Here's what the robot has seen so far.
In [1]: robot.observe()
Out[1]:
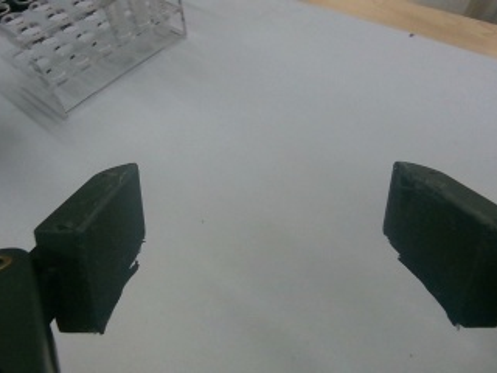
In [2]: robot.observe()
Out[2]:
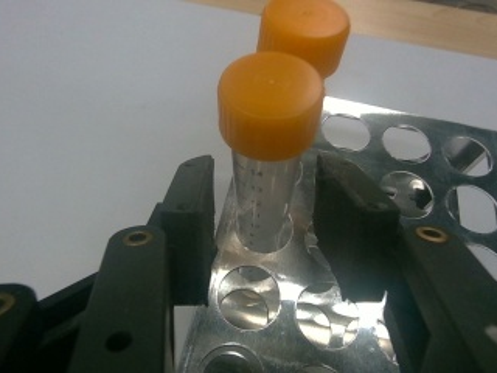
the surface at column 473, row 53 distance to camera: 310 mm.
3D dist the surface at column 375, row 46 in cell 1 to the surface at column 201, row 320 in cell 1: 297 mm.
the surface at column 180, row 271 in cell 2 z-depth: 78 mm.
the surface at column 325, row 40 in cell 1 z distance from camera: 340 mm.
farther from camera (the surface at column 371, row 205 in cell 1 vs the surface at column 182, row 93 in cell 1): The surface at column 182, row 93 in cell 1.
